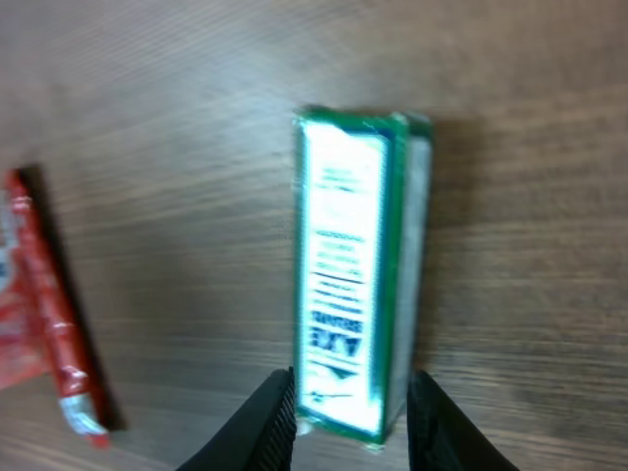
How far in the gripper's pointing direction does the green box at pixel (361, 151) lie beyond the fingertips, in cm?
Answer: 2.5 centimetres
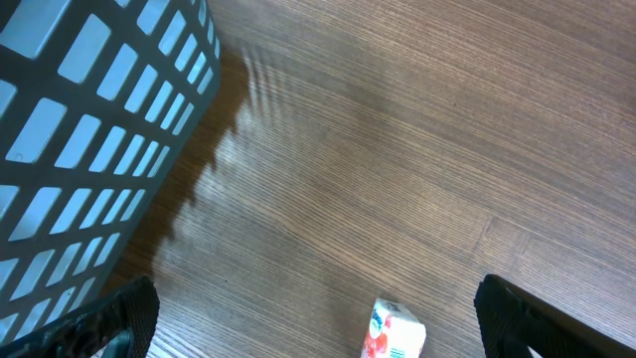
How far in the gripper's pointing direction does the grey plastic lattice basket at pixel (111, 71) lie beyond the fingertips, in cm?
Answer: 7.9 centimetres
